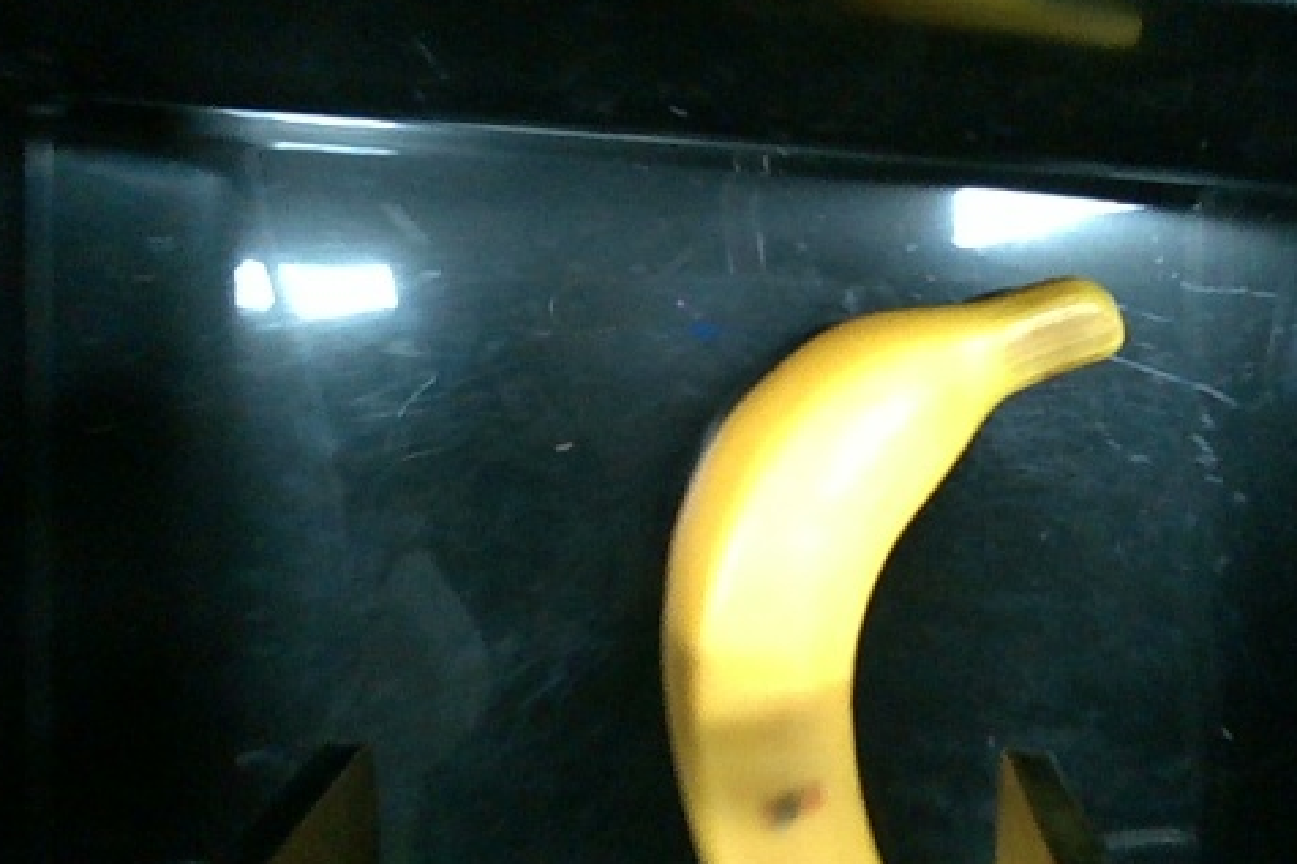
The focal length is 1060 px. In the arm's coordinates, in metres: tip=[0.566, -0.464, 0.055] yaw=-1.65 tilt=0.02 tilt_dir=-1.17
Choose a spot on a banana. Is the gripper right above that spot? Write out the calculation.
Banana: at (818, 470)
Spot straight below the gripper: (691, 757)
Offset right in the picture ≈ 0.023 m
Offset up in the picture ≈ 0.049 m
Picture right, in the arm's axes = (cos(yaw), sin(yaw)) = (cos(-1.65), sin(-1.65)) = (-0.079, -0.997)
Picture up, in the arm's axes = (-sin(yaw), cos(yaw)) = (0.997, -0.079)
Move = offset right × picture right + offset up × picture up = 0.023 × (-0.079, -0.997) + 0.049 × (0.997, -0.079) = (0.047, -0.027) m
Target = tip + move = (0.566, -0.464) + (0.047, -0.027) = (0.613, -0.491) m
Length of the move = √(0.047² + (-0.027)²) = 0.054 m
Lined up (within 0.02 m)? 0.054 ≥ 0.02, so no
